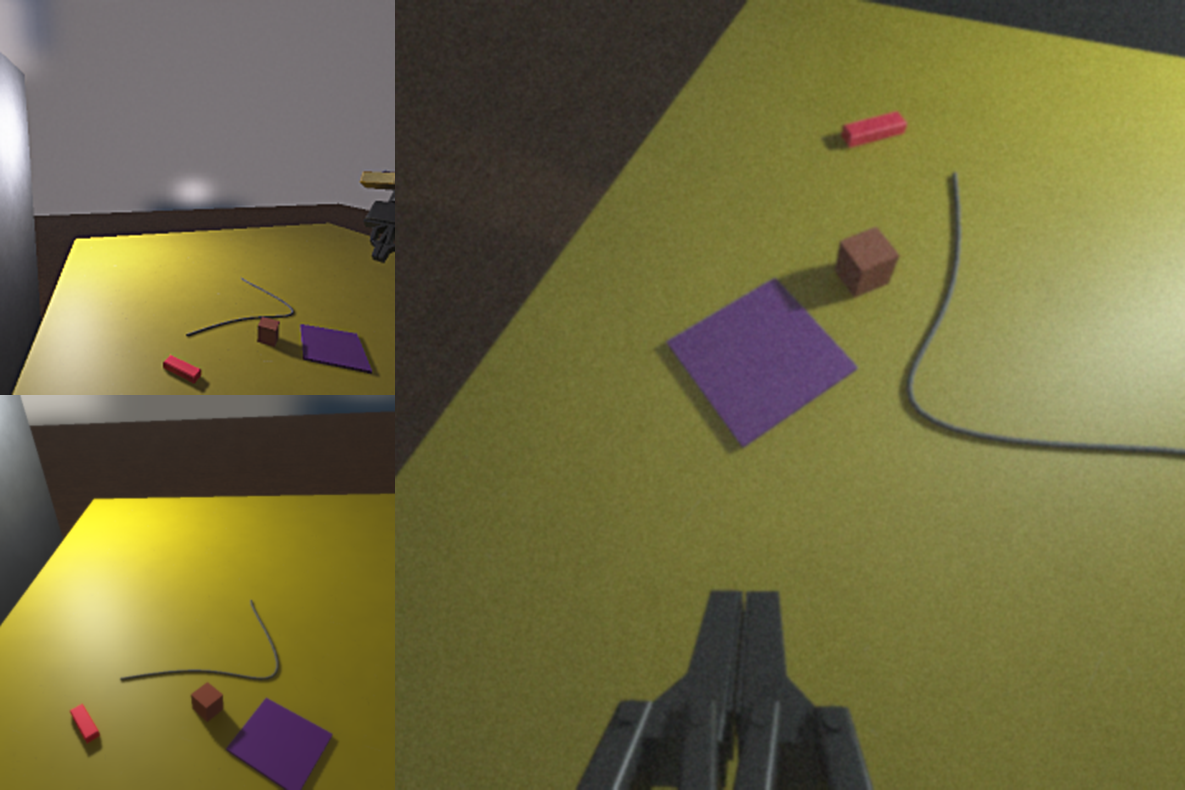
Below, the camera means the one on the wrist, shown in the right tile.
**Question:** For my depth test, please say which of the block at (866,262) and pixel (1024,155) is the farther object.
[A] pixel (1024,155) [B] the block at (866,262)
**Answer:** A

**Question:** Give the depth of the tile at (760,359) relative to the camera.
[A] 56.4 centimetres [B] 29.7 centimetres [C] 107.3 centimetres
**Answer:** B

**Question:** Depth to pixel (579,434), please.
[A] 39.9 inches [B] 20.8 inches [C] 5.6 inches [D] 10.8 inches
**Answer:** D

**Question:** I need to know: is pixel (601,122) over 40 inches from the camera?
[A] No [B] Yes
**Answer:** B

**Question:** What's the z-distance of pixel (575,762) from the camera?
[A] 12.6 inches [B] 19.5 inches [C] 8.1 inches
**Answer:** C

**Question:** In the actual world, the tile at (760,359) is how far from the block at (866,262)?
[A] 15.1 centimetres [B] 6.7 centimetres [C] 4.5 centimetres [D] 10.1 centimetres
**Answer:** D

